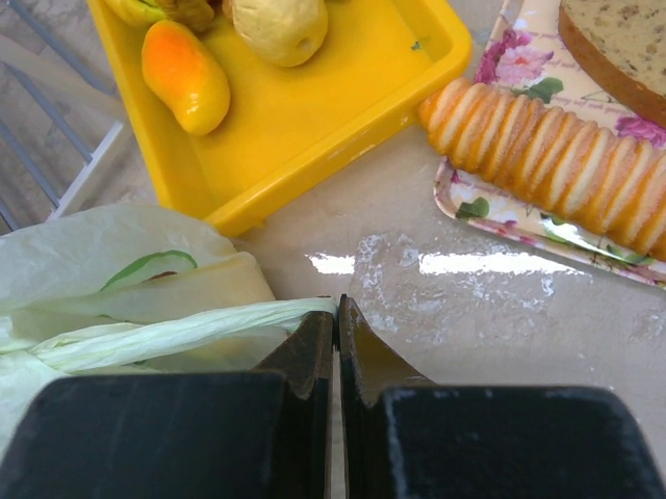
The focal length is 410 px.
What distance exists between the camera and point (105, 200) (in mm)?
421

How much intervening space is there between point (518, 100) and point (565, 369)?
17.3 cm

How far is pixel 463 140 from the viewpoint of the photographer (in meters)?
0.26

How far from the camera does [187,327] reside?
0.448 feet

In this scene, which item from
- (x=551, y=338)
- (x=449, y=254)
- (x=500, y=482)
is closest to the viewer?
(x=500, y=482)

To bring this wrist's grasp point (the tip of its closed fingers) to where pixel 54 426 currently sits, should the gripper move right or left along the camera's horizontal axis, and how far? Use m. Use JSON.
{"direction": "left", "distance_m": 0.021}

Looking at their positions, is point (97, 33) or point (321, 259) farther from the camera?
point (97, 33)

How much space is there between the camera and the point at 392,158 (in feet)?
1.05

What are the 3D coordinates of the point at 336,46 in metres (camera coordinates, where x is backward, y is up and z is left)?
(-0.347, 0.179, 0.004)

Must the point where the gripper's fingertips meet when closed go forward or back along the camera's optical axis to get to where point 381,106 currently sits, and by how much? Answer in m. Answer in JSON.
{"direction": "forward", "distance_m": 0.113}

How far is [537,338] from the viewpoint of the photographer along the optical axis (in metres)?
0.27

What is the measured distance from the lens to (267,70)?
1.205 ft

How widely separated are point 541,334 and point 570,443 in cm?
26.7

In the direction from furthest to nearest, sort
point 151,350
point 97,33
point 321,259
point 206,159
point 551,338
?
1. point 97,33
2. point 206,159
3. point 321,259
4. point 551,338
5. point 151,350

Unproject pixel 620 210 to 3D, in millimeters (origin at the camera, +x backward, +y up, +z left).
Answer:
(-235, 26, -162)

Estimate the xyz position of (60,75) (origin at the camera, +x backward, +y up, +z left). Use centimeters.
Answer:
(-31.9, 14.3, 22.2)

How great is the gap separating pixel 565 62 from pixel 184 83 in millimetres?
294

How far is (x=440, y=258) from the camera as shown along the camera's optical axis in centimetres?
29.8

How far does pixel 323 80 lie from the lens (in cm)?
34.7

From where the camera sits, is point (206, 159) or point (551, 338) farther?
point (206, 159)

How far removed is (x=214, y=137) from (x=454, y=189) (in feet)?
0.73

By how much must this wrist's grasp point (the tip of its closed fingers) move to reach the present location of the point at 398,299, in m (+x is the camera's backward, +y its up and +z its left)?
(-0.155, -0.015, -0.044)

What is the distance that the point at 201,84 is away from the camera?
13.36 inches

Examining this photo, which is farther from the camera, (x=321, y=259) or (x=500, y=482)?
(x=321, y=259)

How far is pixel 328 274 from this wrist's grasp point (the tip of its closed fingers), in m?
0.18

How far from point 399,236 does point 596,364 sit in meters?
0.15

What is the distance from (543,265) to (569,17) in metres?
0.16
